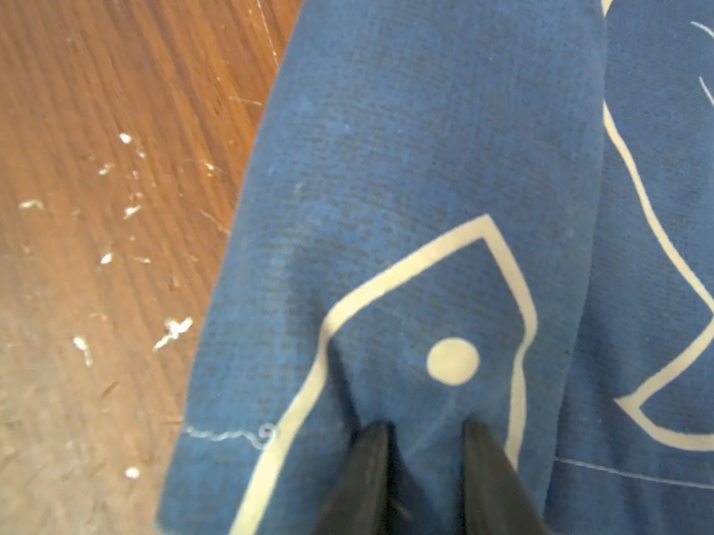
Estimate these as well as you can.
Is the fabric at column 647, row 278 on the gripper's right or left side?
Right.
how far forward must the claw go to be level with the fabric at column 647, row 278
About 5.5 centimetres.
